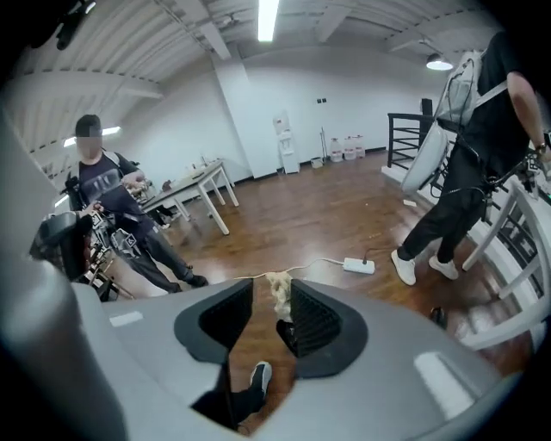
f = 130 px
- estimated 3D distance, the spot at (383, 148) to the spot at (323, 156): 1.8 m
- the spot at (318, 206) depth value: 1.5 m
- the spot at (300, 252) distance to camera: 1.1 m
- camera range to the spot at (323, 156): 2.8 m
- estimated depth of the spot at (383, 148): 2.6 m
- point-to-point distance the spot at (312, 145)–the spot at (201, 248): 2.9 m
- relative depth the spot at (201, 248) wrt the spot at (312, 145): -1.2 m
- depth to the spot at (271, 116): 2.3 m
